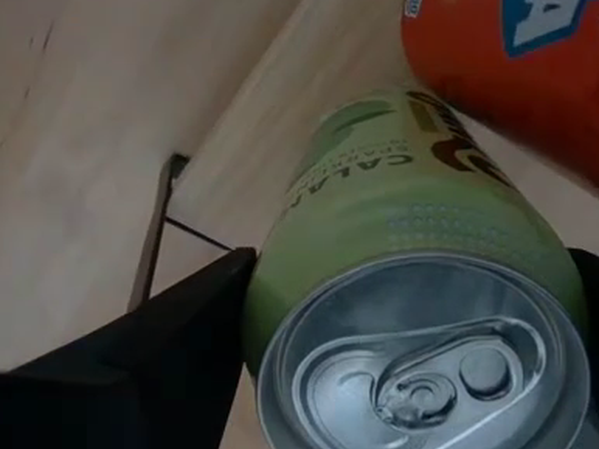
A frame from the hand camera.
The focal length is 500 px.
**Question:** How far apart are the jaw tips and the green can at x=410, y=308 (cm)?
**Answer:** 3.0

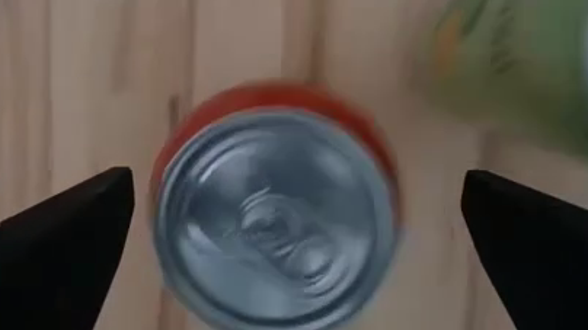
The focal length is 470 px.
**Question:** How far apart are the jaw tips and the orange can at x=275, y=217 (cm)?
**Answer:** 0.9

